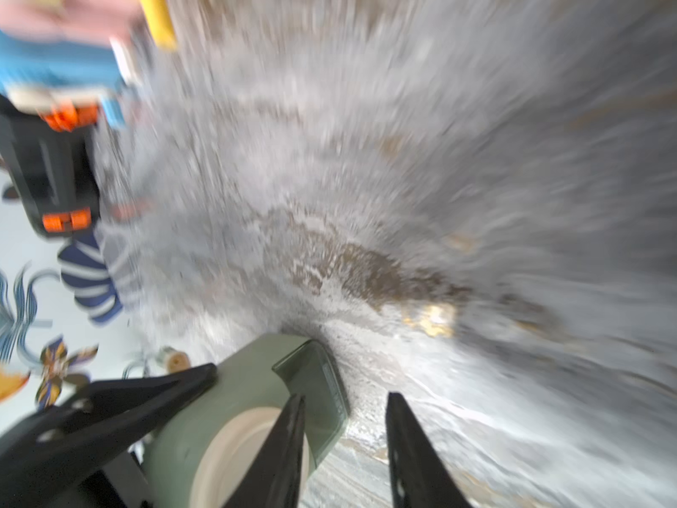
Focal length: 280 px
<question>From where this photo was taken, how far away is the tray at (312, 387) in mm?</question>
<answer>Somewhere near 151 millimetres.</answer>
<question>what depth is the spot at pixel (226, 59) at
Answer in mm.</question>
<answer>Approximately 152 millimetres.</answer>
<question>What's the distance to the spot at pixel (590, 48) from the camera position in mm?</question>
<answer>That's 62 millimetres.</answer>
<question>For the spot at pixel (395, 58) and the spot at pixel (634, 149), which is farther from the camera?</question>
<answer>That would be the spot at pixel (395, 58).</answer>
<question>Depth ordering question: the spot at pixel (235, 467) in front of the spot at pixel (114, 289) relative to the camera? Answer yes or no.</question>
<answer>yes</answer>
<question>What is the depth value of the spot at pixel (462, 156) in mm?</question>
<answer>Roughly 87 millimetres from the viewpoint.</answer>
